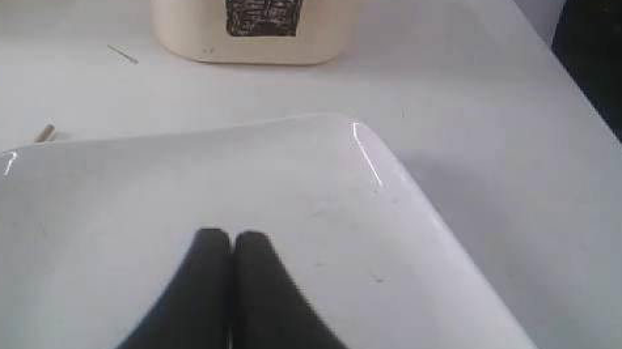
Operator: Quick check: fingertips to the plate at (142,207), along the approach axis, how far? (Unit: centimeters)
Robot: About 22 cm, forward only.
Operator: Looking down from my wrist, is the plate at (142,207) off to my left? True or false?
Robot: True
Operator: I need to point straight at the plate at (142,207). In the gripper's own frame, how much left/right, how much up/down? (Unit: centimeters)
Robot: Move the gripper 5 cm left and 11 cm down.
